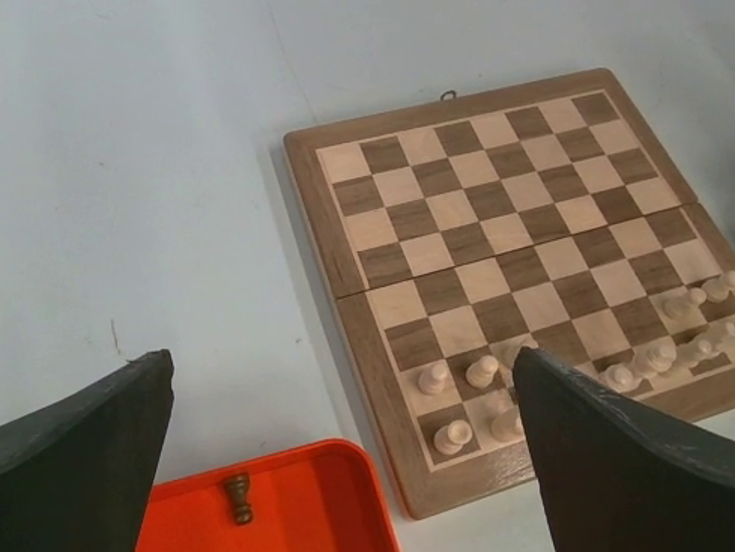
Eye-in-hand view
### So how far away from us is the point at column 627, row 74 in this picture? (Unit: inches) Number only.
21.2

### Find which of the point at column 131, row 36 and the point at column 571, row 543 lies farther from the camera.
point at column 131, row 36

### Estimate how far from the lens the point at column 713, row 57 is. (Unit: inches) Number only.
22.0

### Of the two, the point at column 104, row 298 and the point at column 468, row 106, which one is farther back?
point at column 468, row 106

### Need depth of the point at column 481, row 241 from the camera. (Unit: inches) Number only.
16.4

